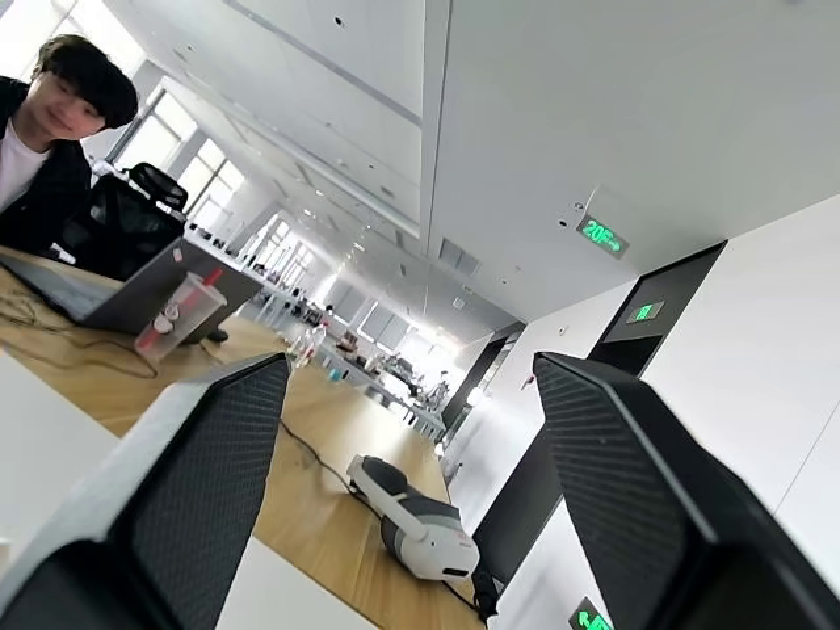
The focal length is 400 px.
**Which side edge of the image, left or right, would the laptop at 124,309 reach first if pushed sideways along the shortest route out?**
Left.

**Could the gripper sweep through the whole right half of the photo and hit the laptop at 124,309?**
No.

